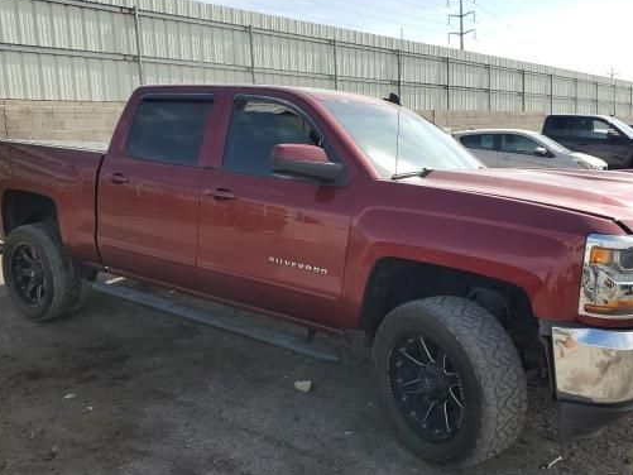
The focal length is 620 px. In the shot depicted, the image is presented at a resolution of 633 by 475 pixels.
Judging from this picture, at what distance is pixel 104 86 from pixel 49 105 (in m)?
1.67

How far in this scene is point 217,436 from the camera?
344 centimetres

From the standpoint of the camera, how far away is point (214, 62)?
1493 centimetres

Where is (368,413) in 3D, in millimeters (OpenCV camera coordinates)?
(315, 1072, 3771)

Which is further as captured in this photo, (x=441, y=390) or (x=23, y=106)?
(x=23, y=106)

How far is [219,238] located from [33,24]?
9570mm

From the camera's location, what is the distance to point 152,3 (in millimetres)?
13328

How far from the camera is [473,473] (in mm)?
3126

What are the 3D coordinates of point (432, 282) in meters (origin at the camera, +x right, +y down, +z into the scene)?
(0.66, 0.26, 3.54)

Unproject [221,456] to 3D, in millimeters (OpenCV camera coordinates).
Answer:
(-494, 1142, 3225)

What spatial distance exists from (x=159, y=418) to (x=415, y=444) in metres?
1.50

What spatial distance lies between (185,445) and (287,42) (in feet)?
49.3

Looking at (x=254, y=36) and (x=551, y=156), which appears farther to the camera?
(x=254, y=36)

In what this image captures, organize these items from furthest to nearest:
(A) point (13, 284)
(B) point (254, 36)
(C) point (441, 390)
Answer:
1. (B) point (254, 36)
2. (A) point (13, 284)
3. (C) point (441, 390)

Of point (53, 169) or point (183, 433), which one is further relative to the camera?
point (53, 169)

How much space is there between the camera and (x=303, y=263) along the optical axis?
138 inches

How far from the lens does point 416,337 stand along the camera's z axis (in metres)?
3.16

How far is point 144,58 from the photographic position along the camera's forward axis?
13334mm

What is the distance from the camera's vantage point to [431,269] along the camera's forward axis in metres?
3.41

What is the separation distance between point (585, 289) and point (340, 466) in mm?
1491

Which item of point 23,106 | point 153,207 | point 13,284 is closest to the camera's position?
point 153,207

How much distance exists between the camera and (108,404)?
3792 mm

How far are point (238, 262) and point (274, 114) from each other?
95 cm
